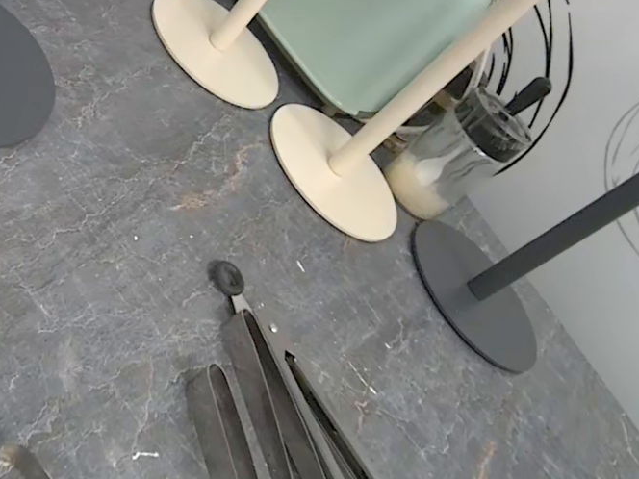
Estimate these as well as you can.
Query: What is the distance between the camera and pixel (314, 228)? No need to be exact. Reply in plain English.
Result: Pixel (314, 228) sits 53 centimeters from the camera.
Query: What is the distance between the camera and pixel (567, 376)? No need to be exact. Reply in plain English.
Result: Pixel (567, 376) sits 70 centimeters from the camera.
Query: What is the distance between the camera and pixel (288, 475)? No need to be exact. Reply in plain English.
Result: Pixel (288, 475) sits 37 centimeters from the camera.
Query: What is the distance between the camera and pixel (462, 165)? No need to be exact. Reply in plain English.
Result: Pixel (462, 165) sits 64 centimeters from the camera.
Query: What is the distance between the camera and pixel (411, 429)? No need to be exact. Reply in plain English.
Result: Pixel (411, 429) sits 48 centimeters from the camera.
